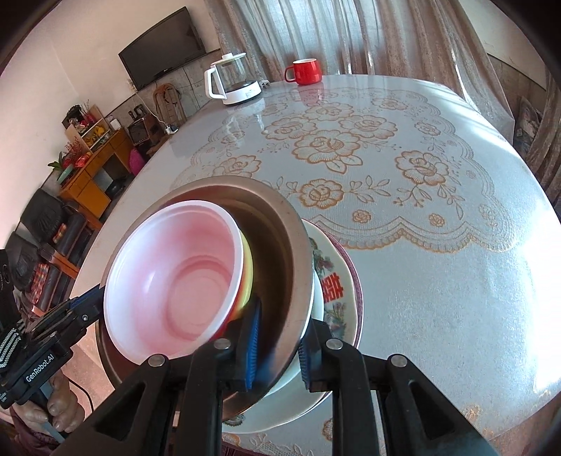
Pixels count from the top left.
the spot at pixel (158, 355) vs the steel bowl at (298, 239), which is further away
steel bowl at (298, 239)
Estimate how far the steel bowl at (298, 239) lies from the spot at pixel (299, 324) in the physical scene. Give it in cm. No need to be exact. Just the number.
4
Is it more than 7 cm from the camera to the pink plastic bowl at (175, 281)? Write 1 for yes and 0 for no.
1
